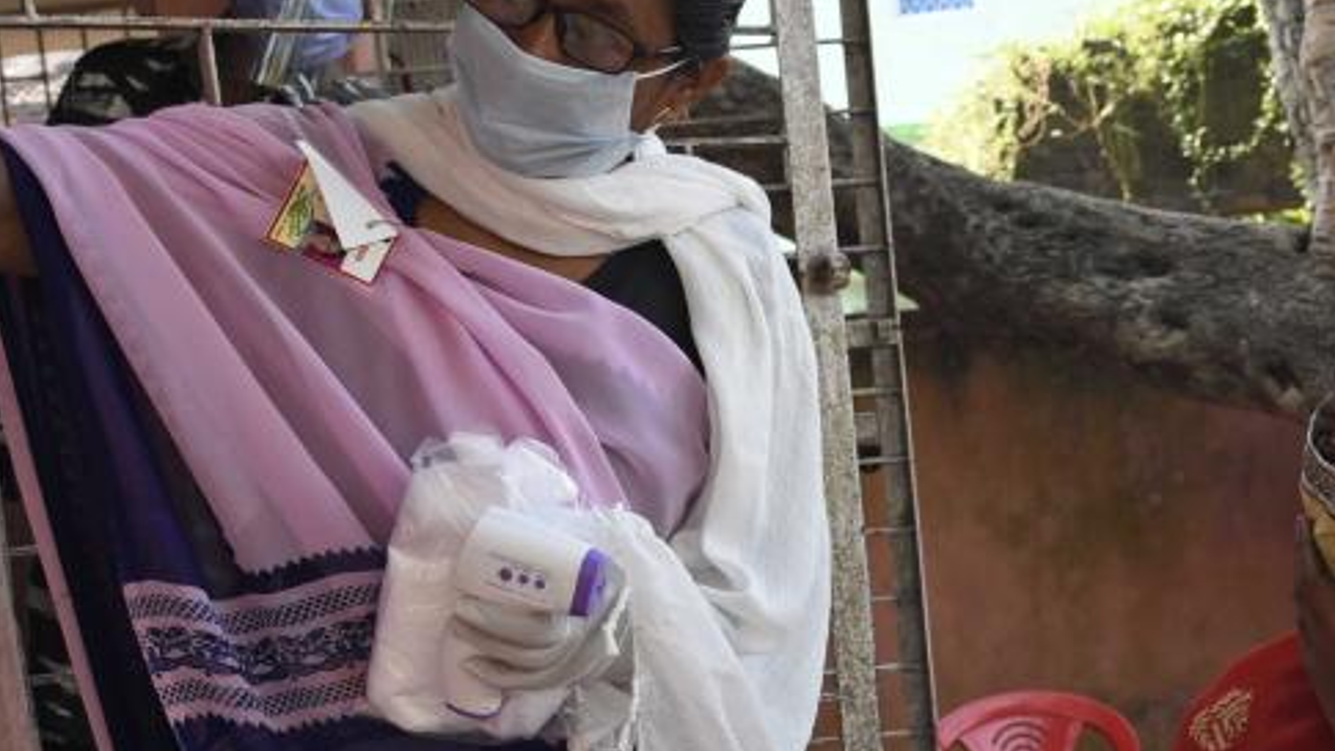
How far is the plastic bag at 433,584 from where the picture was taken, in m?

1.75m

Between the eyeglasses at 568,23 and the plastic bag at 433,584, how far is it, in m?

0.39m

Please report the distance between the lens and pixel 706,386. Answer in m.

1.96m

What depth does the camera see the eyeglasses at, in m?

1.89m

